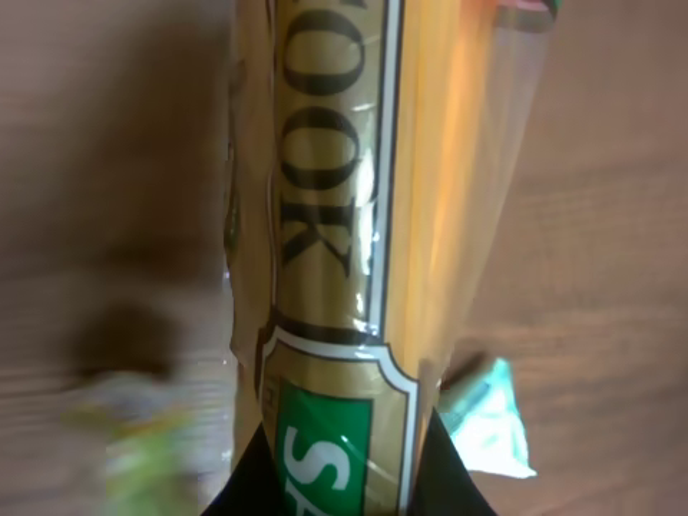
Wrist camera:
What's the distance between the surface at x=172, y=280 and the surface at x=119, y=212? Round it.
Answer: Around 2 inches
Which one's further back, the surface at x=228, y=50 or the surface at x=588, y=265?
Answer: The surface at x=588, y=265
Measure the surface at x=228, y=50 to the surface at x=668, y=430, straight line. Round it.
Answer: Around 18 inches
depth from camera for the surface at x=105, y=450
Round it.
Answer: Around 11 inches
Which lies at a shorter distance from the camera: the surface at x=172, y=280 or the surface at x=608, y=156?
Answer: The surface at x=172, y=280
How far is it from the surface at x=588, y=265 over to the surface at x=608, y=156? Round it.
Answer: Around 3 inches
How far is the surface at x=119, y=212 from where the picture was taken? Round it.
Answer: Around 10 inches
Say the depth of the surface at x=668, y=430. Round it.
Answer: Around 16 inches
